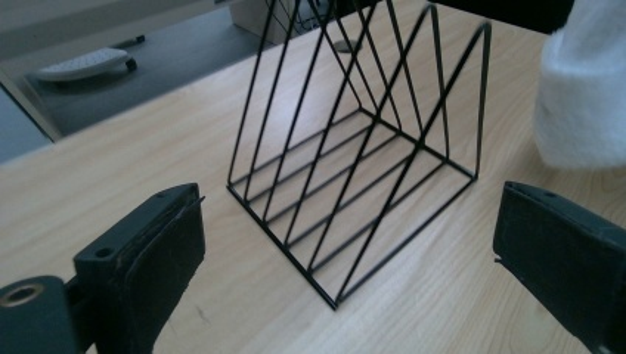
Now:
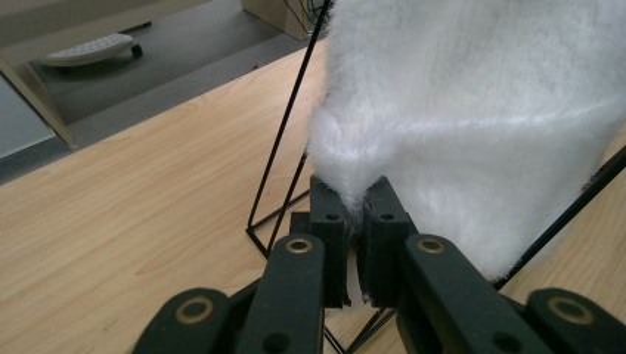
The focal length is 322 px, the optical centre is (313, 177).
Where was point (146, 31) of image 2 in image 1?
[141, 46]
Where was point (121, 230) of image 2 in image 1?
[119, 192]
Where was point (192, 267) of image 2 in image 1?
hidden
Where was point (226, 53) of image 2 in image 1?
[217, 65]
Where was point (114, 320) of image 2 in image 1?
hidden
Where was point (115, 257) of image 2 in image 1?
[114, 212]
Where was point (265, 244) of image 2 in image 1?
[241, 196]
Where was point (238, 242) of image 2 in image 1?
[219, 196]
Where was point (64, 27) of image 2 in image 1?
[62, 41]
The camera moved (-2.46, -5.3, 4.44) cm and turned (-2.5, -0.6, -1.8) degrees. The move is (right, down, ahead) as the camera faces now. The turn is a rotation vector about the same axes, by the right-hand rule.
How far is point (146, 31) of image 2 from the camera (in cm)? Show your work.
In image 1: (141, 46)
Lens distortion: small
Corrected for the turn = (141, 46) rotated by (2.5, 0.6, 1.8) degrees = (147, 25)
Shift in y = 25 - 31 = -6 px, too small to triangulate
Depth by eye ≈ 173.3 cm
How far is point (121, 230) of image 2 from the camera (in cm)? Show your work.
In image 1: (119, 192)
Lens distortion: small
Corrected for the turn = (119, 192) rotated by (2.5, 0.6, 1.8) degrees = (124, 172)
Shift in y = 172 - 230 = -58 px
Pixels from centre = 172 - 177 = -5 px
Depth = (focal length × move down - pixels from centre × move ahead) / shift = (322 × (-5.3) - (-5) × 4.44) / (-58) = (-1706.6 - (-22.2)) / (-58) = -1684.4 / (-58) = 29.0 cm
